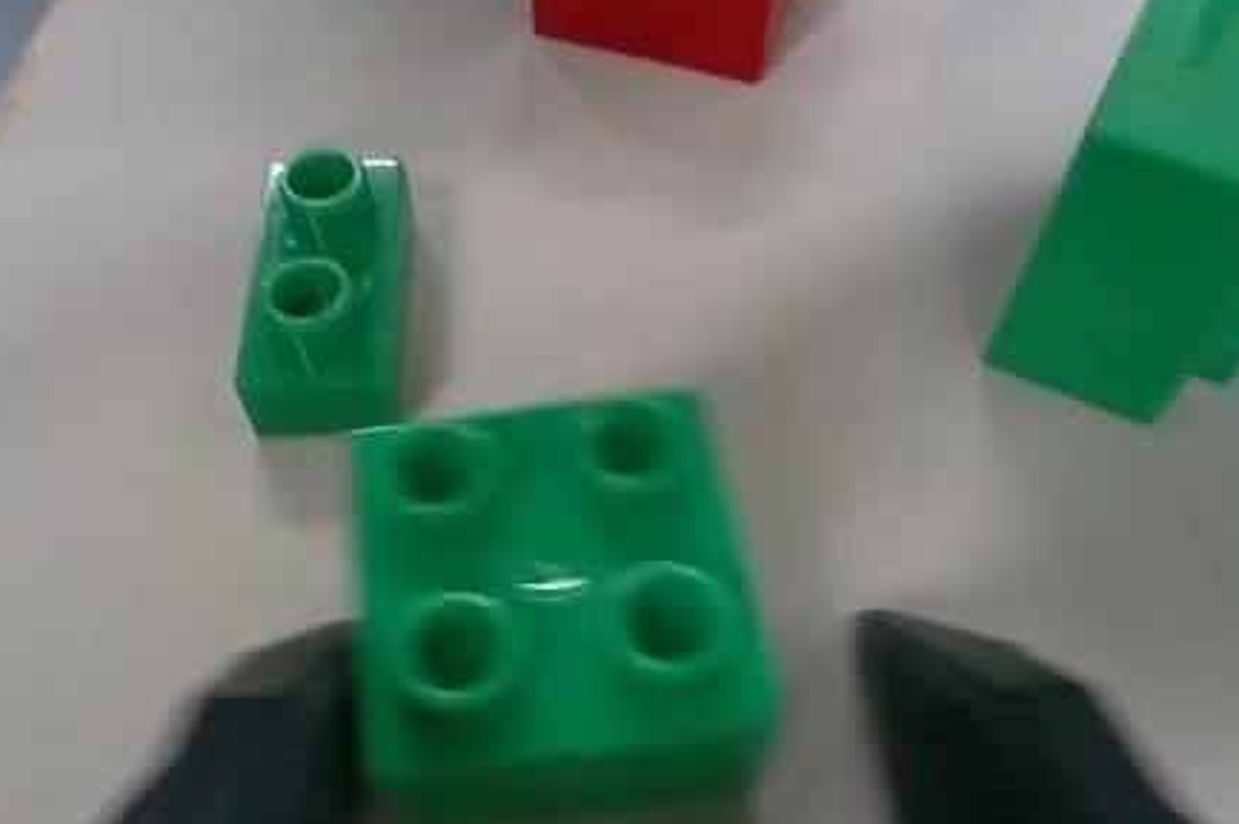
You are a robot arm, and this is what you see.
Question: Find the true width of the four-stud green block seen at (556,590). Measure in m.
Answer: 0.031

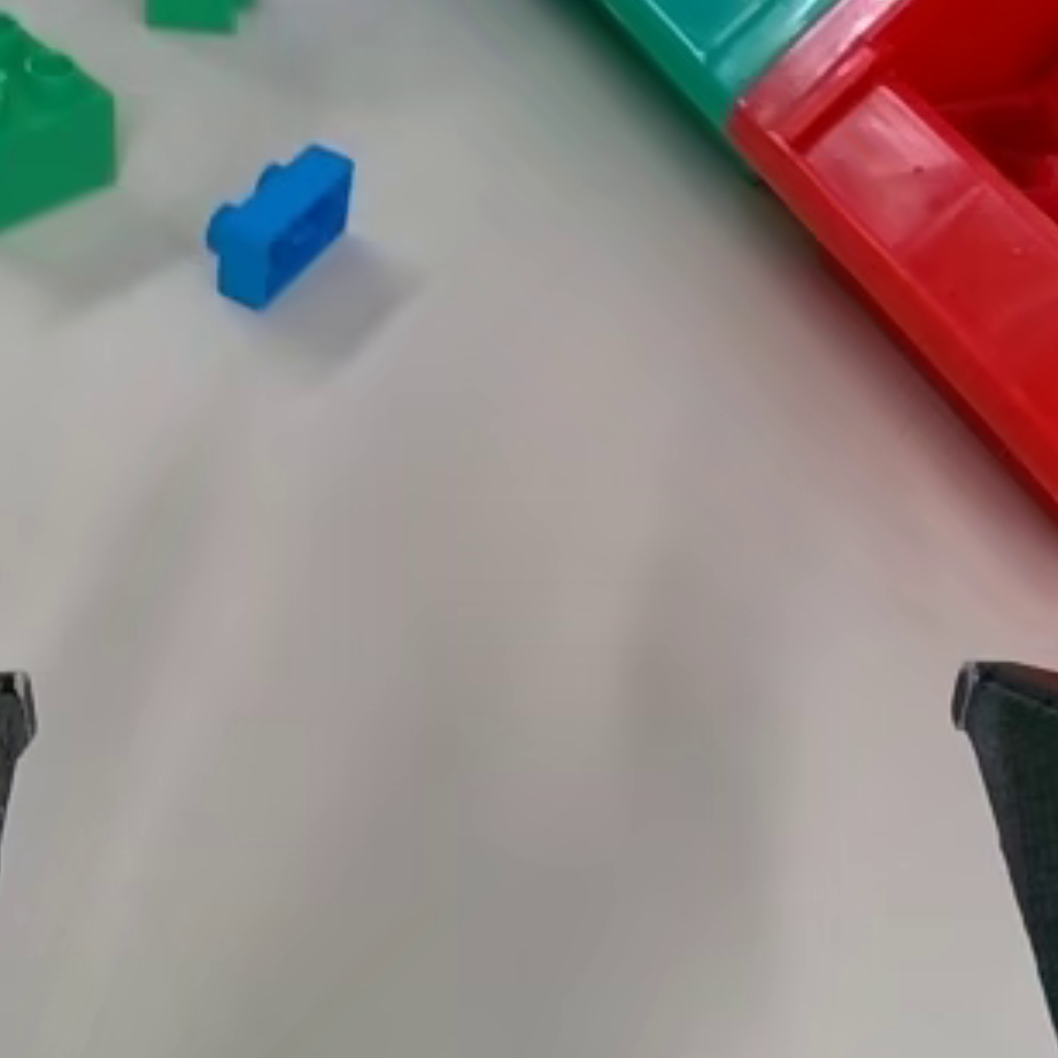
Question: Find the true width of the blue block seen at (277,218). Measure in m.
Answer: 0.016

